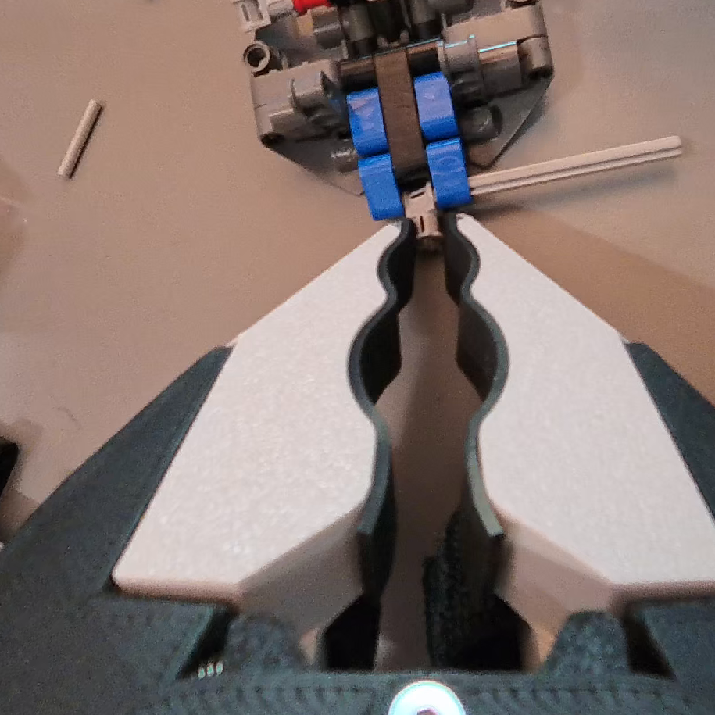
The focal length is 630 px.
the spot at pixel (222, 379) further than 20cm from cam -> no
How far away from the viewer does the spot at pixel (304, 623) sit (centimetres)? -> 7.5cm
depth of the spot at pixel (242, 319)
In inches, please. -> 6.5in
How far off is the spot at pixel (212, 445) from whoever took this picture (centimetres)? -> 8.3cm
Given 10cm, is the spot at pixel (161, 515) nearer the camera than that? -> yes
